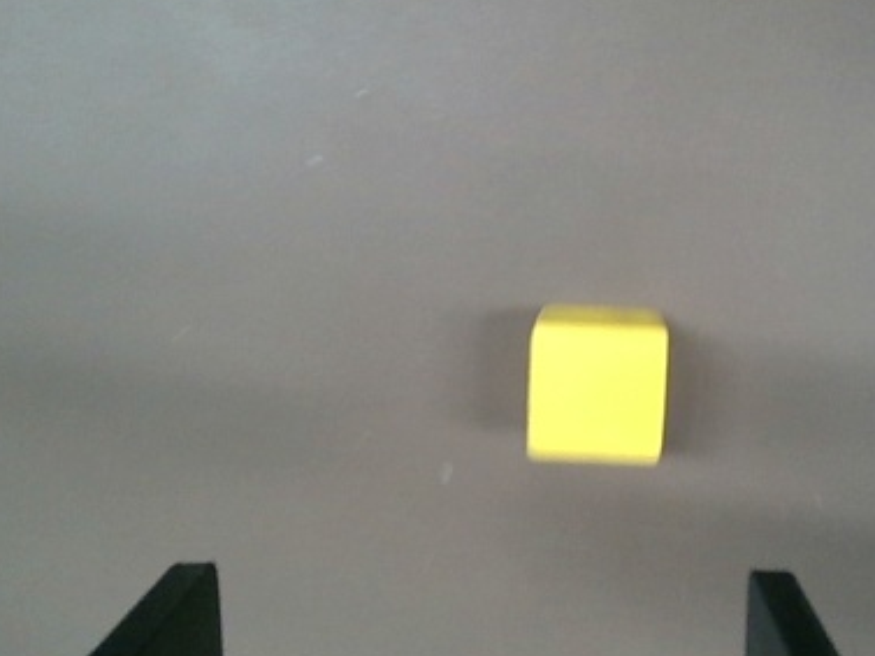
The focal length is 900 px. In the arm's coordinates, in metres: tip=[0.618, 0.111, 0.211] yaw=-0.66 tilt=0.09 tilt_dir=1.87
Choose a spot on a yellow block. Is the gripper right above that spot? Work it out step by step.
Yellow block: at (599, 360)
Where the gripper would land: (551, 394)
Gap right in the picture ≈ 0.019 m
Gap up in the picture ≈ 0.013 m
Picture right, in the arm's axes = (cos(yaw), sin(yaw)) = (cos(-0.66), sin(-0.66)) = (0.790, -0.613)
Picture up, in the arm's axes = (-sin(yaw), cos(yaw)) = (0.613, 0.790)
Move = gap right * picture right + gap up * picture up = 0.019 * (0.790, -0.613) + 0.013 * (0.613, 0.790) = (0.023, -0.001) m
Target = tip + move = (0.618, 0.111) + (0.023, -0.001) = (0.641, 0.110) m
Length of the move = sqrt(0.023^2 + (-0.001)^2) = 0.023 m
Lined up (within 0.02 m)? 0.023 >= 0.02, so no
